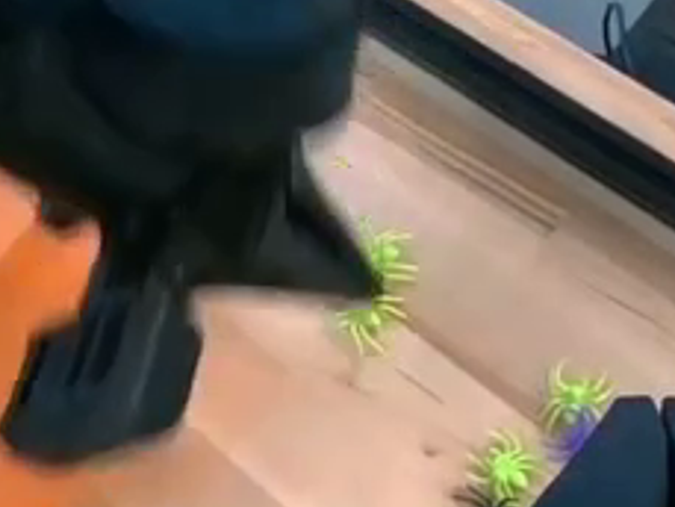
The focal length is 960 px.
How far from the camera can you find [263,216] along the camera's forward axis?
283 millimetres

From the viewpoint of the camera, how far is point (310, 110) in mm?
247

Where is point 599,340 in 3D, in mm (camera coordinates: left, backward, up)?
(-104, -369, -35)

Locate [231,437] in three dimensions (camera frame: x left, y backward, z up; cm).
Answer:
(4.2, -42.3, -7.8)

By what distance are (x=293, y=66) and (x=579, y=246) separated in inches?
7.28

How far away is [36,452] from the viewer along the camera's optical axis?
0.255 metres

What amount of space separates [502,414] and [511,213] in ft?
0.275

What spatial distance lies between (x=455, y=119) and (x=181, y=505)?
0.200 meters

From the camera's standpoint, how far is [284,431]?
16.28 inches

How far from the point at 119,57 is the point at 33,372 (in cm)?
8.3

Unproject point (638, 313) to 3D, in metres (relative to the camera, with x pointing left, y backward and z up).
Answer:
(-0.119, -0.365, -0.024)

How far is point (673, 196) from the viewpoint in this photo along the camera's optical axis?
363 mm

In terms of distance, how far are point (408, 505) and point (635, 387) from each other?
0.335 ft

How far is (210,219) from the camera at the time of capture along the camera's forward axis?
10.94 inches

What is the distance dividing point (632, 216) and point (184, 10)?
0.208 metres

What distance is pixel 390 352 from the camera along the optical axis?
404 millimetres

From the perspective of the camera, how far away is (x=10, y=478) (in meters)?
0.402

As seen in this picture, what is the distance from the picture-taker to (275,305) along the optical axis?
43.1 centimetres
